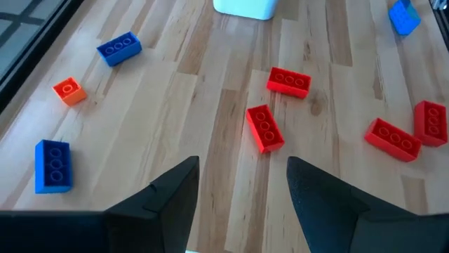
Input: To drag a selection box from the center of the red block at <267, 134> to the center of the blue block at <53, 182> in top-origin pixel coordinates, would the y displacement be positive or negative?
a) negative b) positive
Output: b
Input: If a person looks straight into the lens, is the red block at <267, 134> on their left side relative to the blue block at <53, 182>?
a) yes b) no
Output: a
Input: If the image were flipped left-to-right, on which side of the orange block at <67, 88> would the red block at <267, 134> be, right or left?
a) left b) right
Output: a
